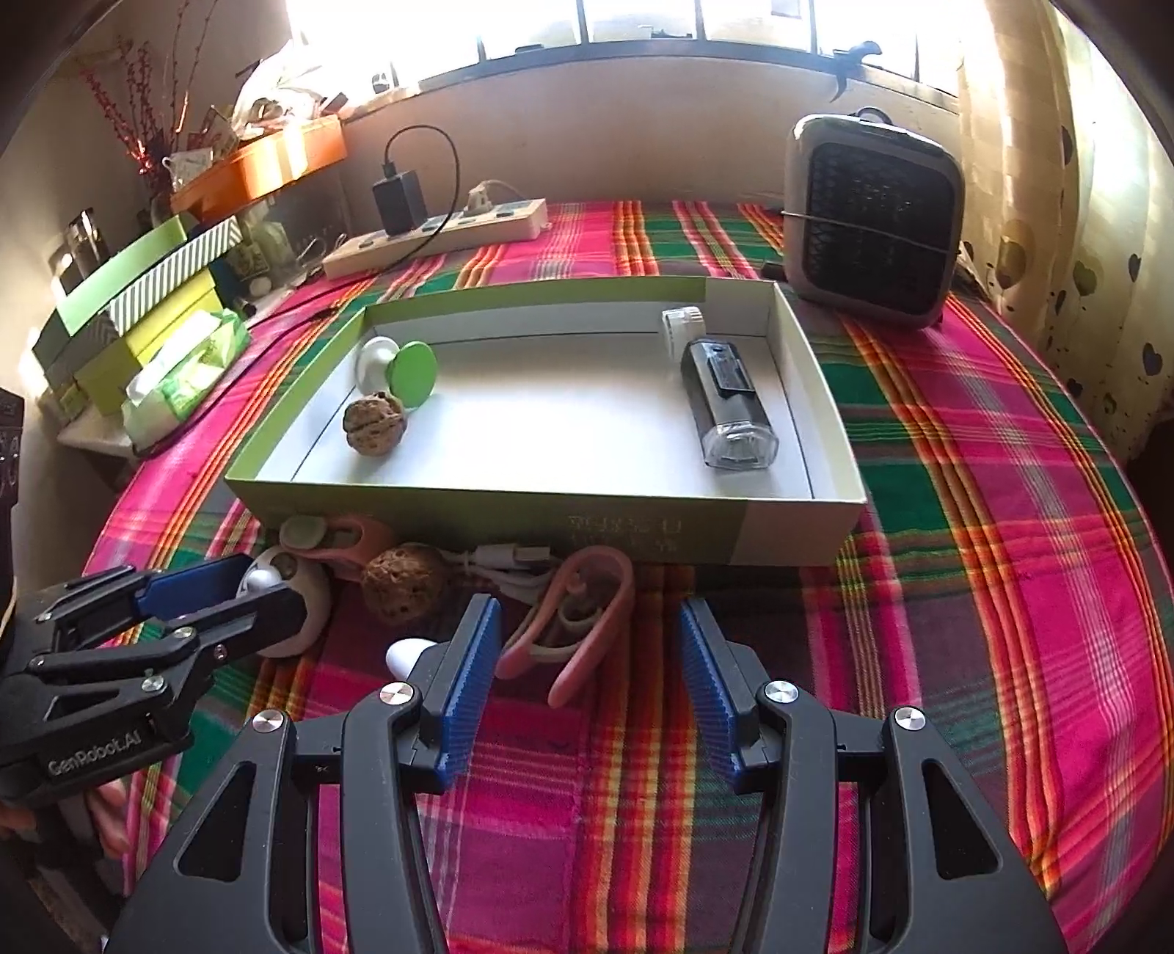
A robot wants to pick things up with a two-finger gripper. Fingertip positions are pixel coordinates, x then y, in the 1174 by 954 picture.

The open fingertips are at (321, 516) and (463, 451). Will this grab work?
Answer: No

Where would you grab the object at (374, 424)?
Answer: [[337, 470], [431, 414]]

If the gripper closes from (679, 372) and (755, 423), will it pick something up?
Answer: No

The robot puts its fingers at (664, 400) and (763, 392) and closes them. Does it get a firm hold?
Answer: Yes

